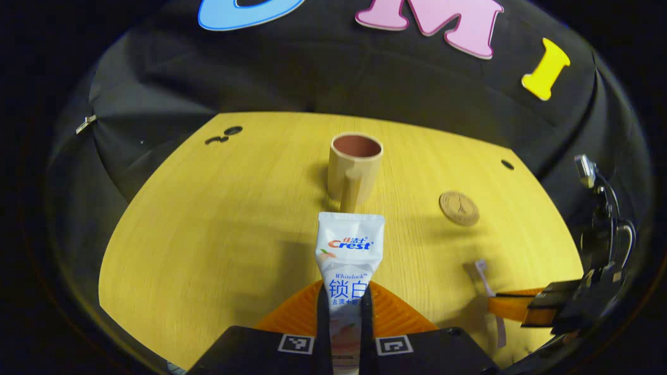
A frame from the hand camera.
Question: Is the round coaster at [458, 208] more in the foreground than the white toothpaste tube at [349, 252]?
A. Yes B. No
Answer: B

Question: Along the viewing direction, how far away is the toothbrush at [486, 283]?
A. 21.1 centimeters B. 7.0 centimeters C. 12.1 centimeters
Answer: A

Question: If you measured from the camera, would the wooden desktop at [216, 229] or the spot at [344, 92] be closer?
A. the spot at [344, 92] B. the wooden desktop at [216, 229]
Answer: B

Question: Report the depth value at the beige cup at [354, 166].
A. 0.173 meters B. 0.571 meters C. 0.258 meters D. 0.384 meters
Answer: C

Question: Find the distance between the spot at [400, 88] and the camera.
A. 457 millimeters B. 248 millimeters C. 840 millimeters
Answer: A

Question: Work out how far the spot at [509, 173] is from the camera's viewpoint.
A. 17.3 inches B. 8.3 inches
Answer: A

